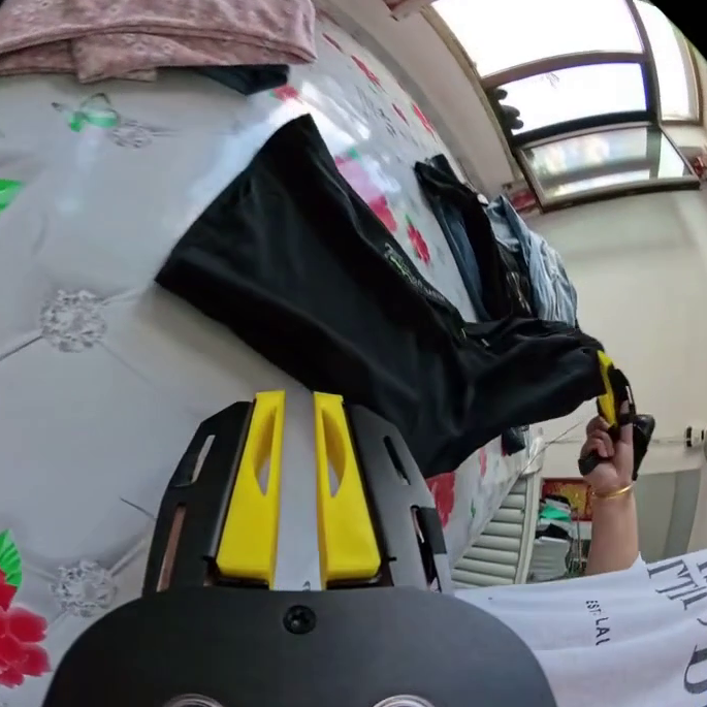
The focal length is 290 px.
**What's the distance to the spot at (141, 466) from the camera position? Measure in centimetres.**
11.5

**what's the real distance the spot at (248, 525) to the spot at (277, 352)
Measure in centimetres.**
15.3

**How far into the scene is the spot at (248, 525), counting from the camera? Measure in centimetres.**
6.1

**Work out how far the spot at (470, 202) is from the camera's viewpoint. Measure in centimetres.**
69.0

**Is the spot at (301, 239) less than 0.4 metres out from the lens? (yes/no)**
Yes

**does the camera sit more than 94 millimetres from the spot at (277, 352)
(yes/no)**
Yes

